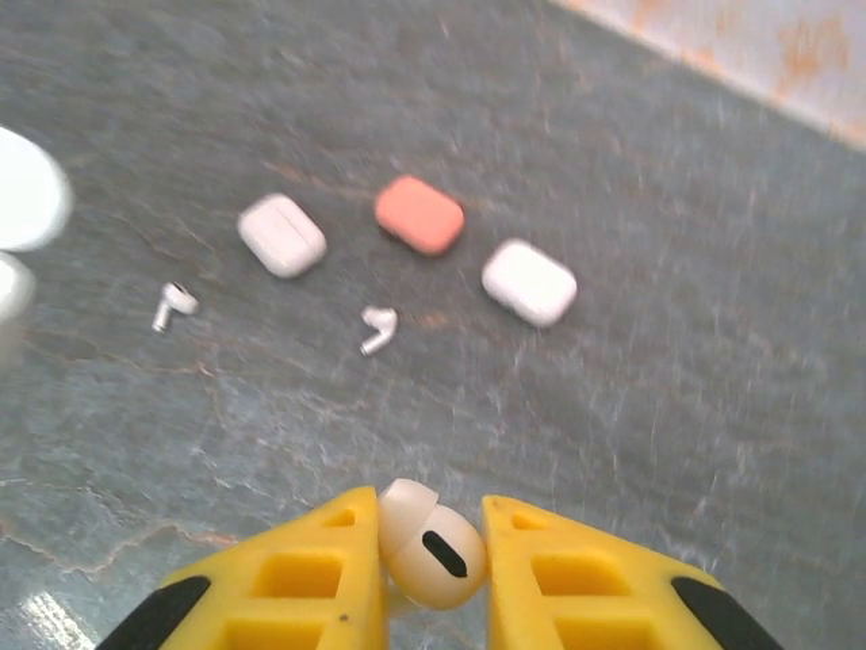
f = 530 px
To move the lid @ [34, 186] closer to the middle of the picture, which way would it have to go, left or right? Right.
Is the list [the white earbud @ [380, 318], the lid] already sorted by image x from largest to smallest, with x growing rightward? Yes.
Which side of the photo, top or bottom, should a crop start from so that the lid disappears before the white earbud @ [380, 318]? Top.
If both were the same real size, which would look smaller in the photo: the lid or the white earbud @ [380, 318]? The white earbud.
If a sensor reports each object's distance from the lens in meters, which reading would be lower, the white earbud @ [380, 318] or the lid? The lid.
